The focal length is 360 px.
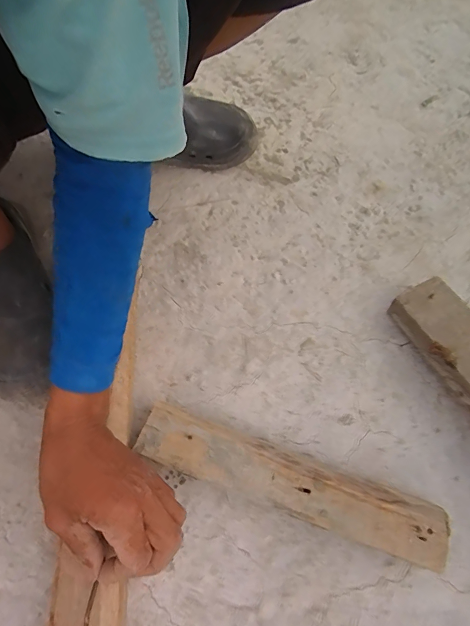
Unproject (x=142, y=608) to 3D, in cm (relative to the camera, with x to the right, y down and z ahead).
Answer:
(-8.4, 27.1, 33.4)

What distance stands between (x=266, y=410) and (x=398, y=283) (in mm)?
238

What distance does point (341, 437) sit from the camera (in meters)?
0.397

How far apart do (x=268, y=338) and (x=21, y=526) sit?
31.8cm

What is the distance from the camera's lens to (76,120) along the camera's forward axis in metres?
0.242

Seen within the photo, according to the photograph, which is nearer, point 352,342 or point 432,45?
point 352,342

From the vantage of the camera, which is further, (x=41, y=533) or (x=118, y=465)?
(x=41, y=533)

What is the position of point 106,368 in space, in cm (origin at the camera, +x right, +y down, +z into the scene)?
(-11.0, 4.8, 31.2)

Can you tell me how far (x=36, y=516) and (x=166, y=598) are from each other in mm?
150

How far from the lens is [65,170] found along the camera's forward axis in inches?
10.89

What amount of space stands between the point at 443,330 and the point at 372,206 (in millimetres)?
209

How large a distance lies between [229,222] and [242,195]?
4.9cm

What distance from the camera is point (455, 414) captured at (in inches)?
16.17

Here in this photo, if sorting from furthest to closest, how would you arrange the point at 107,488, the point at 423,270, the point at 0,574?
1. the point at 423,270
2. the point at 0,574
3. the point at 107,488

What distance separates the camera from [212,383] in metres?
0.416

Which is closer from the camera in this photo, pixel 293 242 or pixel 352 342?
pixel 352 342

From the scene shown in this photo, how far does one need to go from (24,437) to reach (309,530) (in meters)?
0.312

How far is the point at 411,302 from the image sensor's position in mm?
416

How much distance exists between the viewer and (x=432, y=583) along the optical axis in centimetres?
34.4

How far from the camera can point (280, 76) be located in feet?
1.983

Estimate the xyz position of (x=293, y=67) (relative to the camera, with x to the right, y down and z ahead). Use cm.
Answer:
(9.9, -41.5, 61.5)

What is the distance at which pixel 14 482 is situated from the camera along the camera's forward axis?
373 mm

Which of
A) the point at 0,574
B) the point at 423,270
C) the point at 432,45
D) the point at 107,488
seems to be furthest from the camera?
the point at 432,45
